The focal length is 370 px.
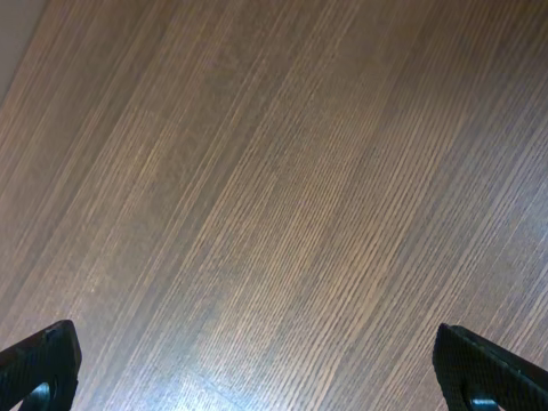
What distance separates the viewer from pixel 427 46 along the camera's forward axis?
0.272 meters

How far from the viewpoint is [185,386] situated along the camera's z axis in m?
0.287

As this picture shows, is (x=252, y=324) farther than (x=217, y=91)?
No

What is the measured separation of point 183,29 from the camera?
0.321 metres

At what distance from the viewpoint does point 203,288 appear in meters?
0.292

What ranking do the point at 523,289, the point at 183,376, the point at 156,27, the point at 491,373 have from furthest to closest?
the point at 156,27 → the point at 183,376 → the point at 523,289 → the point at 491,373

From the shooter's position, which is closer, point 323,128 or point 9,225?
point 323,128

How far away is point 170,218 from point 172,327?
0.087 metres

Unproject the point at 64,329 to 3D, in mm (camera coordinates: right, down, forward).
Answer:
(-50, 29, 86)

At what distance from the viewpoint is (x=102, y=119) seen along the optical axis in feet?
1.086

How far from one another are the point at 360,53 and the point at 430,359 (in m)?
0.225

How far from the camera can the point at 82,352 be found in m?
0.311

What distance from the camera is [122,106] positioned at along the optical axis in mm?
327

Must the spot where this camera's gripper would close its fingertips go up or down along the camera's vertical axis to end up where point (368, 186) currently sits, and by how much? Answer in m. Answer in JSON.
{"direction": "up", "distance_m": 0.048}

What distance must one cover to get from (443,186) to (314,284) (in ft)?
0.374

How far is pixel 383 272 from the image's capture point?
0.860 ft

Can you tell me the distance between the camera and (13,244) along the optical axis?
33.9 centimetres

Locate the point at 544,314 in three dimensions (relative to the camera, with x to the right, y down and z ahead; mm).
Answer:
(172, 69, 237)

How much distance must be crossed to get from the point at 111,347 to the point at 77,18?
0.307 meters

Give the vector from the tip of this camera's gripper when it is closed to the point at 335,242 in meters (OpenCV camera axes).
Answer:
(0.047, -0.007, 0.177)

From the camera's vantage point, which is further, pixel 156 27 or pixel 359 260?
pixel 156 27

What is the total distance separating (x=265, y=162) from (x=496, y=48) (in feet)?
0.599

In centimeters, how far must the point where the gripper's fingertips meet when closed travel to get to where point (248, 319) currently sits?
19.4

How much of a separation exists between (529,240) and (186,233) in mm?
244

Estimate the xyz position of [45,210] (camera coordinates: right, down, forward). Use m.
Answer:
(-0.211, 0.005, 0.335)

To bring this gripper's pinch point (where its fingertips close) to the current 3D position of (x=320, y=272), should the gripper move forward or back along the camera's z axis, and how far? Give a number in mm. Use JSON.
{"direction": "forward", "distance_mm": 177}

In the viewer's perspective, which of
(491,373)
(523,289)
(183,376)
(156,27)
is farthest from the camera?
(156,27)
